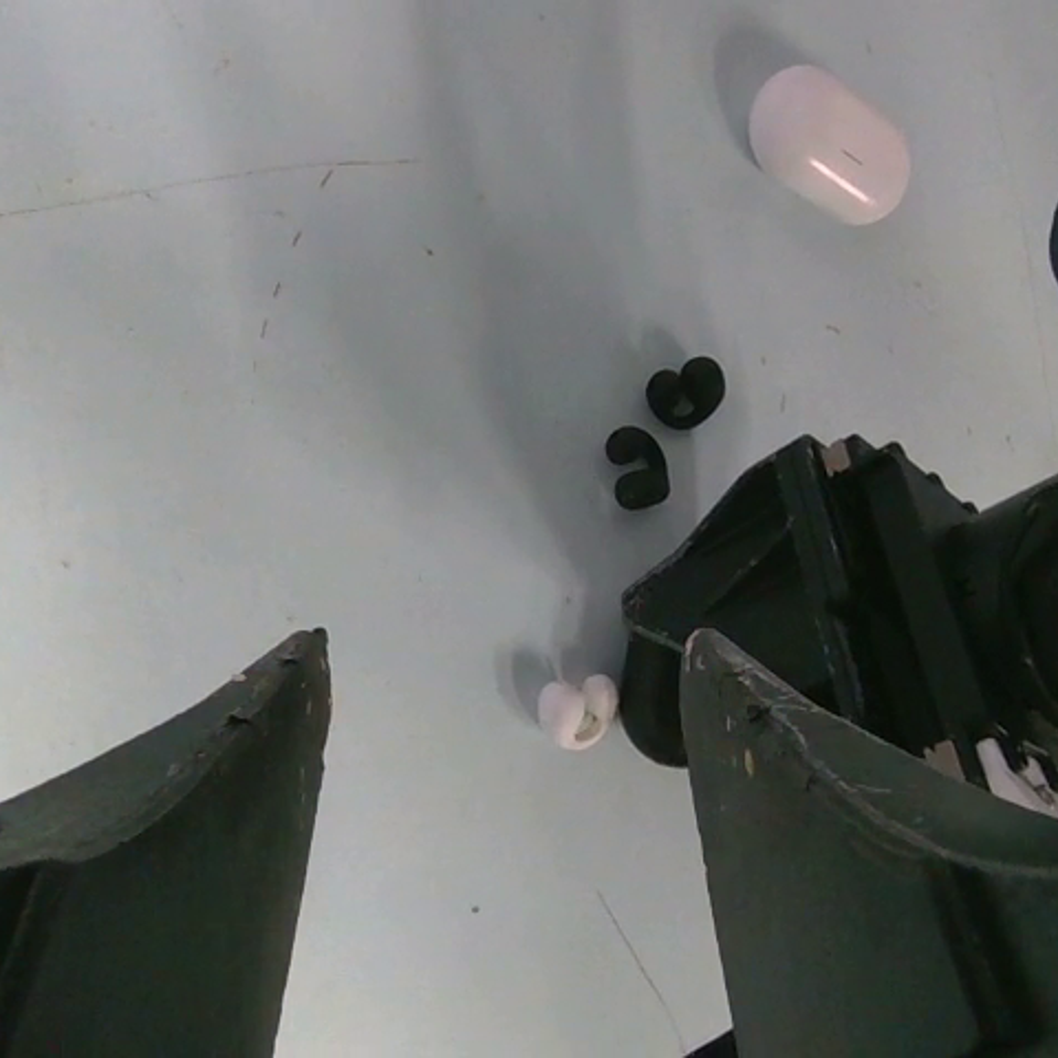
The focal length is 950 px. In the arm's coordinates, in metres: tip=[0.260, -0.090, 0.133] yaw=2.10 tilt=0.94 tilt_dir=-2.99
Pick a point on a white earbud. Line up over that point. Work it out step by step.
White earbud: at (571, 706)
Where the gripper would land: (300, 590)
Gap right in the image: about 0.081 m
Gap up in the image: about -0.038 m
Image right, in the arm's axes = (cos(yaw), sin(yaw)) = (cos(2.10), sin(2.10)) = (-0.505, 0.863)
Image up, in the arm's axes = (-sin(yaw), cos(yaw)) = (-0.863, -0.505)
Move = gap right * image right + gap up * image up = 0.081 * (-0.505, 0.863) + (-0.038) * (-0.863, -0.505) = (-0.008, 0.089) m
Goal = tip + move = (0.260, -0.090) + (-0.008, 0.089) = (0.252, -0.001) m
Length of the move = sqrt((-0.008)^2 + 0.089^2) = 0.089 m
Already lined up (within 0.02 m)? 0.089 >= 0.02, so no
